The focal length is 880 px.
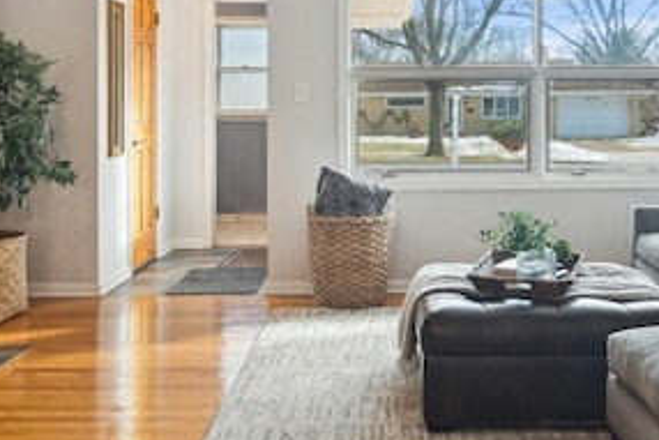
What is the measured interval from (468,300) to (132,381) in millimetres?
1474

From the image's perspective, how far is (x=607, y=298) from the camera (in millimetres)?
3158

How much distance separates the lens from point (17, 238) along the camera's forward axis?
5003 millimetres

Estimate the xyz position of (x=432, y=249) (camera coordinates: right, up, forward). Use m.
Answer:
(0.63, -0.18, 5.40)

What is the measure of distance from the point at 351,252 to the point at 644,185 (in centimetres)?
186

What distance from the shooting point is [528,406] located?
9.90ft

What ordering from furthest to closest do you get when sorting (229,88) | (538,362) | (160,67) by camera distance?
1. (229,88)
2. (160,67)
3. (538,362)

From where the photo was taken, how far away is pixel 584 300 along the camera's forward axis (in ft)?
10.2

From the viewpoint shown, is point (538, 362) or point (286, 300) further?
point (286, 300)

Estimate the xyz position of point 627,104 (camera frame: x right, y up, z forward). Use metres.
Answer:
(1.85, 0.71, 5.30)

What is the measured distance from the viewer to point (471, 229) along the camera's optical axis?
211 inches

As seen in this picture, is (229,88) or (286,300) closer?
(286,300)

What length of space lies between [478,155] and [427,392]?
2.65 metres

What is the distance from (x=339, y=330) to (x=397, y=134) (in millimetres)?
1471

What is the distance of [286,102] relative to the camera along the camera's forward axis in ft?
17.5

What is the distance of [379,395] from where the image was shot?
3484 millimetres

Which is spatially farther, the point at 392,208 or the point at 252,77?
the point at 252,77

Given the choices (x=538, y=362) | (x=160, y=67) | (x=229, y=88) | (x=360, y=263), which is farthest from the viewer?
(x=229, y=88)

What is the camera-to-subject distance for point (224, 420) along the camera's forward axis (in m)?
3.26

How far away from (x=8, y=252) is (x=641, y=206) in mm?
3520

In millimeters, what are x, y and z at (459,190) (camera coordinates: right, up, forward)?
(796, 185, 5338)

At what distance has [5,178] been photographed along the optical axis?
4948 mm

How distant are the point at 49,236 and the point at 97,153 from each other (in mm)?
581
